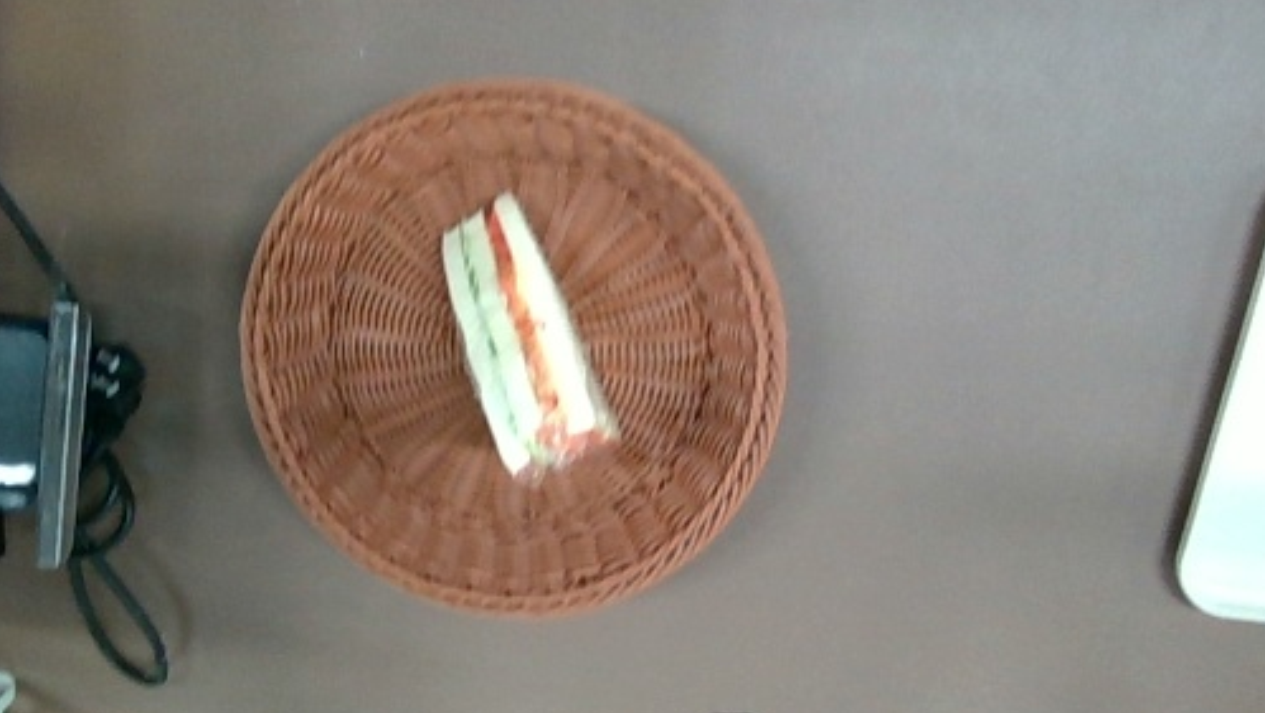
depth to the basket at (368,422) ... 58.9 centimetres.
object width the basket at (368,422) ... 29.2 centimetres.
